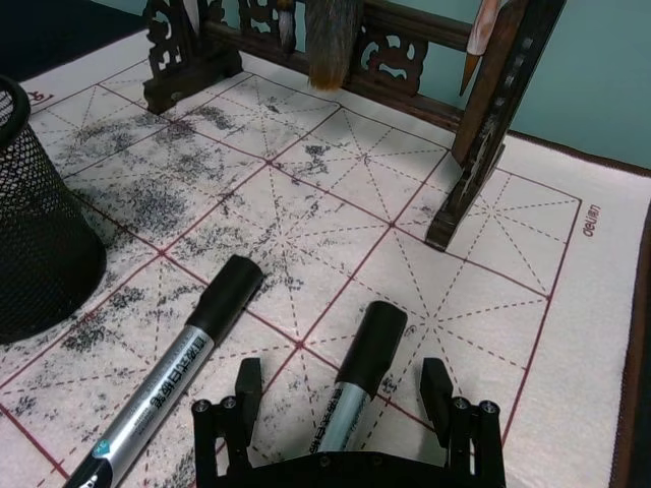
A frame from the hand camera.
which one closer to camera, pixel x=542, y=265 or the black-capped marker located at x=356, y=369?
The black-capped marker located at x=356, y=369.

Is pixel x=398, y=16 nearer to the camera than pixel x=220, y=79, or the other way round?
Pixel x=398, y=16, I think.

the depth at pixel x=275, y=46?
It's 284 mm away.

Is pixel x=158, y=329 less than 300 mm out from the lens?
yes

Between pixel x=103, y=468 and pixel x=76, y=89, which is at greater depth?
Pixel x=76, y=89 is the more distant one.

